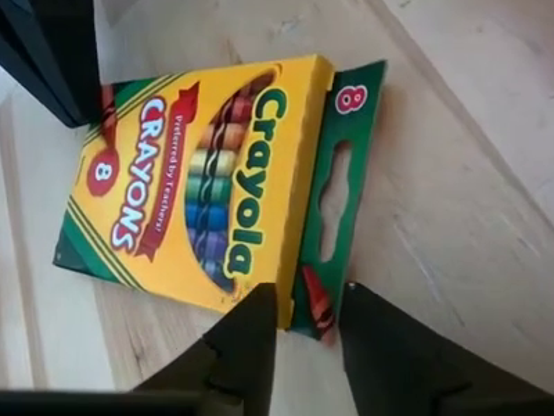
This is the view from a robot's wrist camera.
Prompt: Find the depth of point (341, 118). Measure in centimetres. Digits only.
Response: 11.6

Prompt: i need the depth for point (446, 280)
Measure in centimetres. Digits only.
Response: 9.5

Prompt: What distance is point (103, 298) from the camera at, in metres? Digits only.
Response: 0.150

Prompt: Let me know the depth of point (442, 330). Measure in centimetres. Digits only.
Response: 9.3

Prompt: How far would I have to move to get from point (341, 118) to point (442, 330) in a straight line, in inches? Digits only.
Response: 2.2

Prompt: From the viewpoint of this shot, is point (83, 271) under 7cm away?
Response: No

